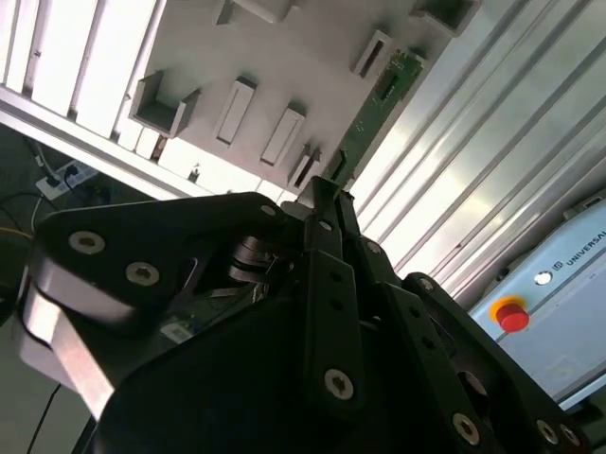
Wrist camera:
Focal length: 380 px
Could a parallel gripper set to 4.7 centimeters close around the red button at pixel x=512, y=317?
Yes
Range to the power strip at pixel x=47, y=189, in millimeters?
About 1277 millimeters
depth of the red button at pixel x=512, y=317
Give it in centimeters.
About 37.6 centimeters
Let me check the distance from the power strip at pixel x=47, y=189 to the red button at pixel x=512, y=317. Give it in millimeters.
About 1429 millimeters
